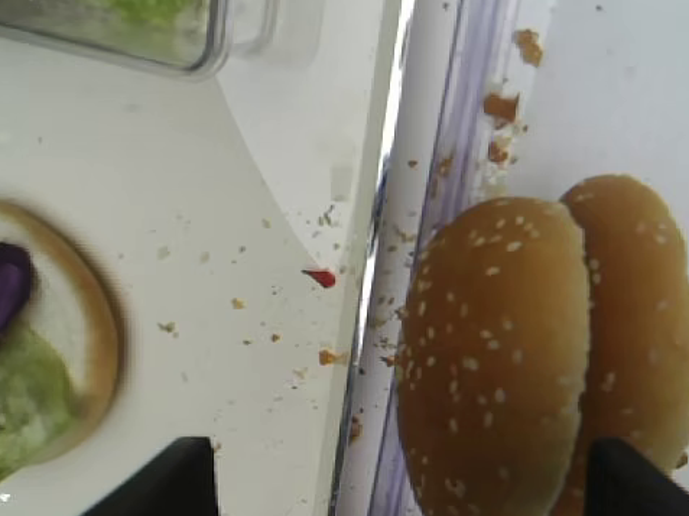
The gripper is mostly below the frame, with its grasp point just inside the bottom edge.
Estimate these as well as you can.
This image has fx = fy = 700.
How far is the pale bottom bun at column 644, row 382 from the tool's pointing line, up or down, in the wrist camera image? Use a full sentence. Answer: In the end effector frame, the vertical misalignment between the approach axis and the pale bottom bun at column 644, row 382 is 0.9 cm up.
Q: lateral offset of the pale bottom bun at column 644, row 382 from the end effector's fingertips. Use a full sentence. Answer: The left/right displacement of the pale bottom bun at column 644, row 382 relative to the tool tip is 4.8 cm right.
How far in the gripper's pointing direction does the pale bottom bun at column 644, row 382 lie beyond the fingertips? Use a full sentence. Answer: Moving straight along its axis, the tool tip reaches the level of the pale bottom bun at column 644, row 382 after 2.3 cm.
